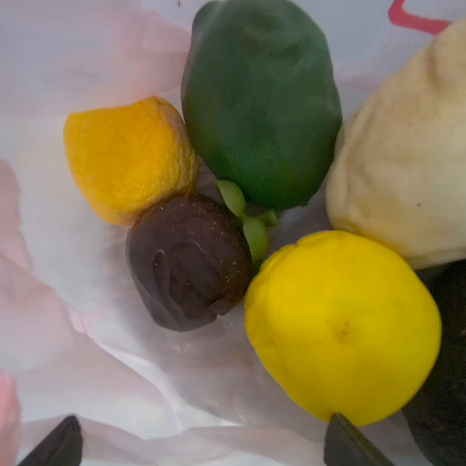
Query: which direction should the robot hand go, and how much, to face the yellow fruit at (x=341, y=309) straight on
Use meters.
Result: 0.042 m right, then 0.036 m up.
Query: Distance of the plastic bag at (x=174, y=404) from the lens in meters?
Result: Roughly 0.158 m.
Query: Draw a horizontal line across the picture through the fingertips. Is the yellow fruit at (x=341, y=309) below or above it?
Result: Above.
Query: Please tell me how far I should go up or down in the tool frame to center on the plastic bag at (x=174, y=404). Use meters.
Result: 0.048 m down.
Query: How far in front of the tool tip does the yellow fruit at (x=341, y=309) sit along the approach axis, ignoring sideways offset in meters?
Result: Roughly 0.011 m.
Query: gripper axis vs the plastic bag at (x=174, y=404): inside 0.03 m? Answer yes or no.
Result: No.
